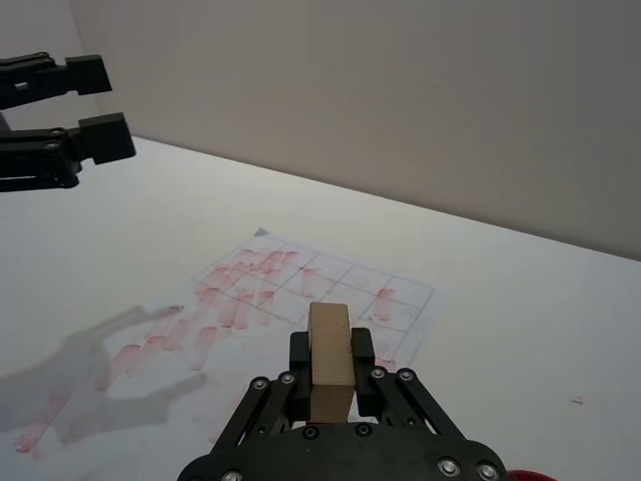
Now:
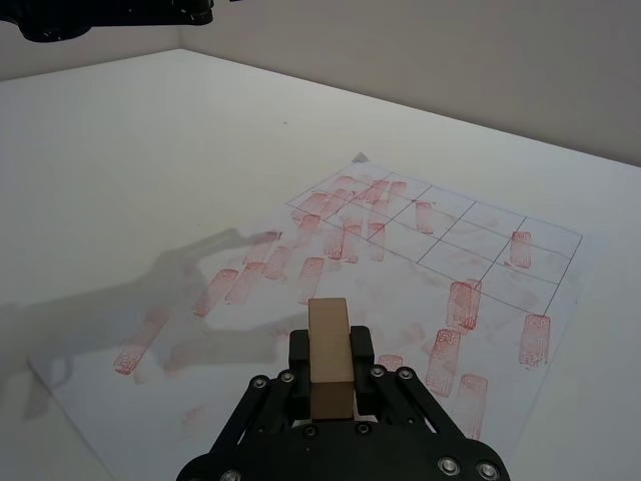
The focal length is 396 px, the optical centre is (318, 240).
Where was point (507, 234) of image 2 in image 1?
[374, 292]
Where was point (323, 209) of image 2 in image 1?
[222, 282]
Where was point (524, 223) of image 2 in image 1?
[390, 282]
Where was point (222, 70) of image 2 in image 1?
[146, 150]
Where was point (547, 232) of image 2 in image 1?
[406, 288]
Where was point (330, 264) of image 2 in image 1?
[222, 332]
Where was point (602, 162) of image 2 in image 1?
[458, 223]
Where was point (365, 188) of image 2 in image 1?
[261, 260]
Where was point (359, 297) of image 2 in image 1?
[243, 359]
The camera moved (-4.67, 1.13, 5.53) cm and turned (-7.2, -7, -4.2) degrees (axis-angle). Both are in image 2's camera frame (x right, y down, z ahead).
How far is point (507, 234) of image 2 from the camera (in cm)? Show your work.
Same point in image 1: (374, 292)
Lens distortion: small
Corrected for the turn = (374, 292) rotated by (7.2, 7, 4.2) degrees = (421, 248)
Shift in x = 421 − 507 = -86 px
Pixels from centre = 421 − 318 = 103 px
Depth = (focal length × move right − pixels from centre × move ahead) ÷ shift = (396 × (-4.67) − 103 × 5.53) ÷ (-86) = (-1849.32 − 569.59) ÷ (-86) = -2418.91 ÷ (-86) = 28.1 cm
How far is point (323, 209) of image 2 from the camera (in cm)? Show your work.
Same point in image 1: (222, 282)
Lens distortion: small
Corrected for the turn = (222, 282) rotated by (7.2, 7, 4.2) degrees = (271, 226)
Shift in x = 271 − 323 = -52 px
Pixels from centre = 271 − 318 = -47 px
Depth = (focal length × move right − pixels from centre × move ahead) ÷ shift = (396 × (-4.67) − (-47) × 5.53) ÷ (-52) = (-1849.32 − (-259.91)) ÷ (-52) = -1589.41 ÷ (-52) = 30.6 cm
